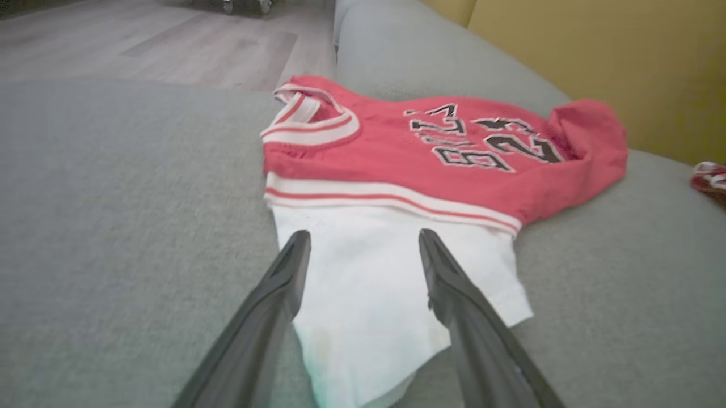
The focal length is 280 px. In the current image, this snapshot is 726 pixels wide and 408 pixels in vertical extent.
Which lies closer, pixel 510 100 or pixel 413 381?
pixel 413 381

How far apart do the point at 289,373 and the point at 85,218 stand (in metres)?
0.14

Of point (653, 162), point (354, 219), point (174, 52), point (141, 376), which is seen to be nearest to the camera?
point (141, 376)

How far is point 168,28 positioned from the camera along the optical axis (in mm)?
1522

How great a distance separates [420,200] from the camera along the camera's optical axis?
0.572 ft

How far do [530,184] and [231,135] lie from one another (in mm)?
226

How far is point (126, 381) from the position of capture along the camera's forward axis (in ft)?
0.31

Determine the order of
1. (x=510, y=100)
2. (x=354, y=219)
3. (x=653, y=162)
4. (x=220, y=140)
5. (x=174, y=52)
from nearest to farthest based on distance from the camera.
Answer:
(x=354, y=219)
(x=220, y=140)
(x=653, y=162)
(x=510, y=100)
(x=174, y=52)

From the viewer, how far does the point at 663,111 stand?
1.737ft

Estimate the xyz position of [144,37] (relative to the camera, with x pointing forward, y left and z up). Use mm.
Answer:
(1374, 1139, 936)

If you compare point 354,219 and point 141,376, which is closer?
point 141,376

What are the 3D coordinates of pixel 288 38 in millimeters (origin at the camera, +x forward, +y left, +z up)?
(1774, 484, 1160)

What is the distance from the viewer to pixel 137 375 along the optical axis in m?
0.10

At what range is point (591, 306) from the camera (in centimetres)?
15.3

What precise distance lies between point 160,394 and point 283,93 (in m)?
0.28

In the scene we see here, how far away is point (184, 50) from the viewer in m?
1.33

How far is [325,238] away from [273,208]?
1.47 inches

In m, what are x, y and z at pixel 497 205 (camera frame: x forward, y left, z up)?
(0.179, -0.087, 0.007)

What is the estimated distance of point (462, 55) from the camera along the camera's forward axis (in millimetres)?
652

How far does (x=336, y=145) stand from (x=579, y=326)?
19.3 cm

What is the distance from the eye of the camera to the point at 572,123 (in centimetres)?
30.4

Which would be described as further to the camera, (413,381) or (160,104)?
(160,104)

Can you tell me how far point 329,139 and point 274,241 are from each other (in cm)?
10.4
